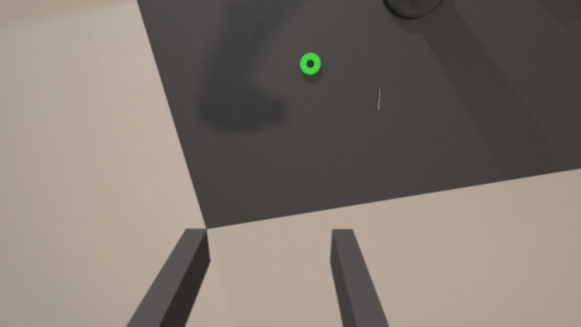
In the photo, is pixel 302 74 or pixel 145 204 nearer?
pixel 302 74

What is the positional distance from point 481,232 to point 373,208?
551 millimetres

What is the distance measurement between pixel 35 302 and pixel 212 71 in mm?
2014

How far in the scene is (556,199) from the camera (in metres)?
1.290

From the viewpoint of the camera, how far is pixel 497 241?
4.458 ft

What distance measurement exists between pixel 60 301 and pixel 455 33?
218.4 centimetres

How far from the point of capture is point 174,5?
1.300ft

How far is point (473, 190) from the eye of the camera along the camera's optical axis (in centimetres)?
129.5

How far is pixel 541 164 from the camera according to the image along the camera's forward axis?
436mm

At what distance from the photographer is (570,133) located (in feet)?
1.383

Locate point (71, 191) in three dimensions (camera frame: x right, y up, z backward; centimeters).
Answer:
(-111.1, -14.0, -137.9)

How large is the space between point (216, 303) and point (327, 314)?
2.042 ft

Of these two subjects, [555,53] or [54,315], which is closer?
[555,53]

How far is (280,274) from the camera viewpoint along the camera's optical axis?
146.0 cm

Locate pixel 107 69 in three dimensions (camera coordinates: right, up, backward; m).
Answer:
(-0.816, 0.419, -1.215)

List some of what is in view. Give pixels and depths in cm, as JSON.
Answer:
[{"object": "gear", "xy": [306, 60], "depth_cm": 39.9}]

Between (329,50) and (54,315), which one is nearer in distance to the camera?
(329,50)

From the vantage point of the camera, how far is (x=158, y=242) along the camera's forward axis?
1437 millimetres
